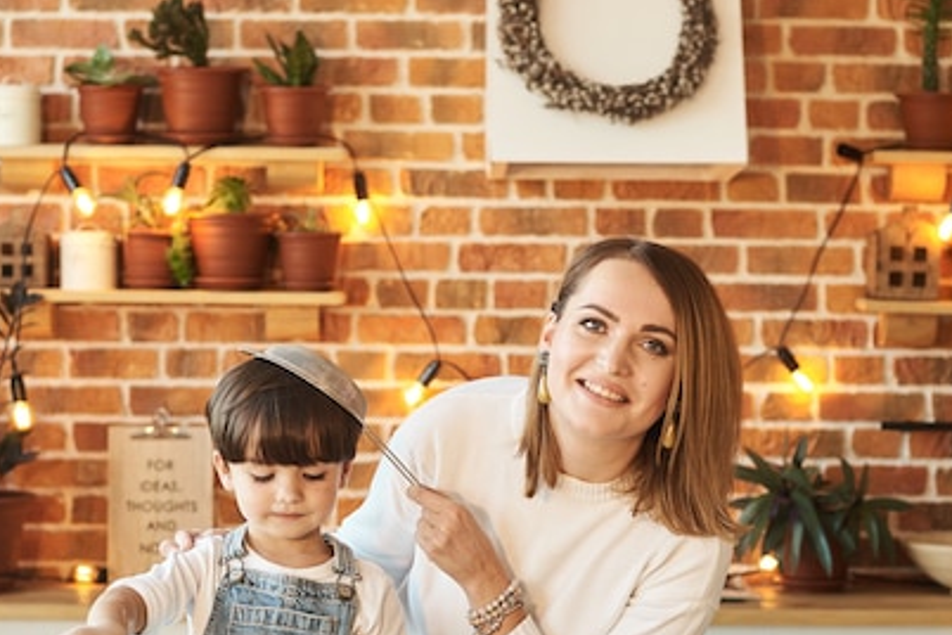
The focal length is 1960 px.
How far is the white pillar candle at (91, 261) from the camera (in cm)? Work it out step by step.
Opposite edges: (88, 229), (88, 292)
True span ≈ 14.2 cm
Span in pixels = 292 - 229 = 63 px
Depth = focal length * true span / span in pixels = 1960 * 14.2 / 63 = 441.8 cm
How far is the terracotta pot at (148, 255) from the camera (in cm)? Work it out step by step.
Opposite edges: (148, 230), (148, 289)
True span ≈ 13.6 cm
Span in pixels = 289 - 230 = 59 px
Depth = focal length * true span / span in pixels = 1960 * 13.6 / 59 = 451.8 cm
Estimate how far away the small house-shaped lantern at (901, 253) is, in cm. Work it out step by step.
Opposite edges: (905, 208), (905, 299)
True span ≈ 20.8 cm
Span in pixels = 299 - 208 = 91 px
Depth = focal length * true span / span in pixels = 1960 * 20.8 / 91 = 448.0 cm
